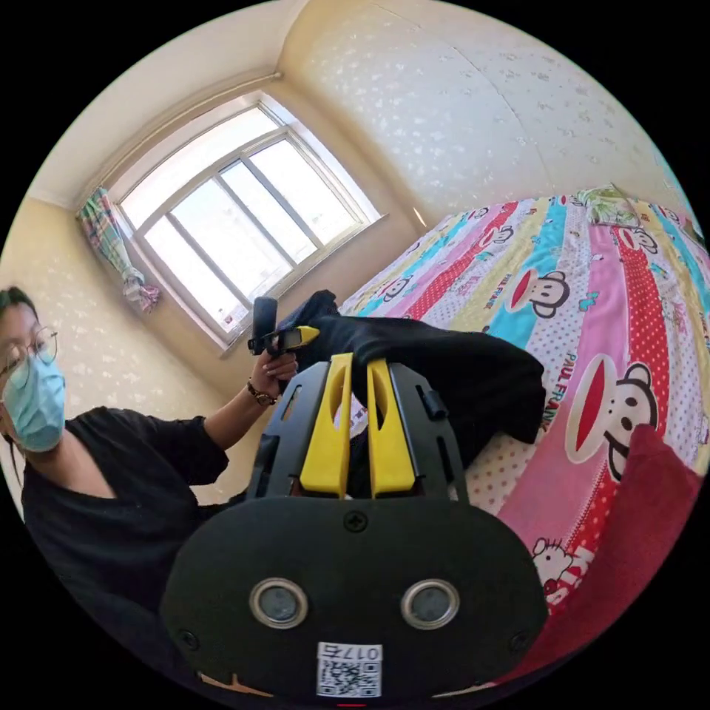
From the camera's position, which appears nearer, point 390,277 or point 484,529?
point 484,529

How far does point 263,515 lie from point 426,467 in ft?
0.172

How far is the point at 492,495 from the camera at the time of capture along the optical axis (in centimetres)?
21.5

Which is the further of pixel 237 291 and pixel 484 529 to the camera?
pixel 237 291

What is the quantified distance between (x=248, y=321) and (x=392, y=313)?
4.204ft

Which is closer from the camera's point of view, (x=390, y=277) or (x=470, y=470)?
(x=470, y=470)

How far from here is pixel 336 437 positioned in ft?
0.241

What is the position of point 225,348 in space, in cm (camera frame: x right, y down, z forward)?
(-104.2, -11.0, 145.8)

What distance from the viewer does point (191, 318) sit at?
1.286 m

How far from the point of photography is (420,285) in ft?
2.663

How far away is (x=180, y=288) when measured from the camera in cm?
129.3

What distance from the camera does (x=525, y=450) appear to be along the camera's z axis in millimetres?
230

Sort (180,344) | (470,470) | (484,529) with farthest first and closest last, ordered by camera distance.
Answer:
(180,344) > (470,470) > (484,529)

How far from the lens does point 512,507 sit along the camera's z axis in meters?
0.185

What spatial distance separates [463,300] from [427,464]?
0.632 m

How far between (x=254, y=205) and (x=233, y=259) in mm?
529

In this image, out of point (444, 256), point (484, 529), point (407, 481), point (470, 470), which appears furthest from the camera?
point (444, 256)

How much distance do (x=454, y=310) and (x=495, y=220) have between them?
0.823 metres

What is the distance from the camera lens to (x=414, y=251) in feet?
3.881

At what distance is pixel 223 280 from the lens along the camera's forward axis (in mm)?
1459

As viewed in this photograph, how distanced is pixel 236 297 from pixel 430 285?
1.545m

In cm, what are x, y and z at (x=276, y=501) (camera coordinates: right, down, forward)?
(-2.2, 3.9, 4.8)

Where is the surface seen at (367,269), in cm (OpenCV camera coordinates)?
(10.6, -79.9, 167.2)
